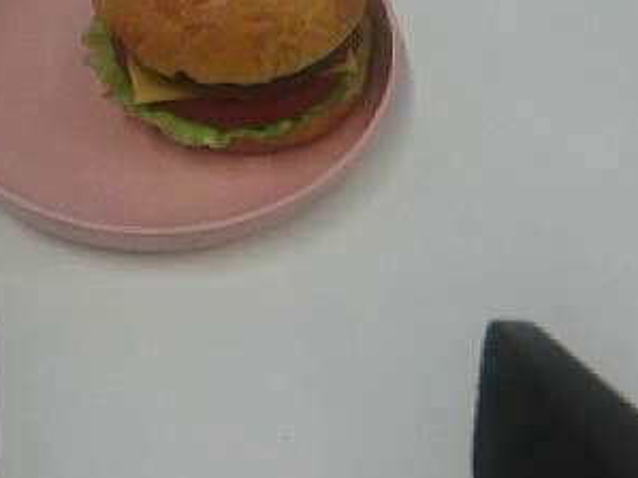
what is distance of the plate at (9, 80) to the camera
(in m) roughly 0.448 m
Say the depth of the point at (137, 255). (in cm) roughly 40.8 cm
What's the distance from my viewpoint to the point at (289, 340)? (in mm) roughly 392 mm
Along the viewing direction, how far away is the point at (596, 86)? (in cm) roughly 47.2 cm
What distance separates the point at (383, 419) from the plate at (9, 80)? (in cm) roughly 21.3 cm
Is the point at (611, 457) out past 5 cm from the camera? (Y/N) Y
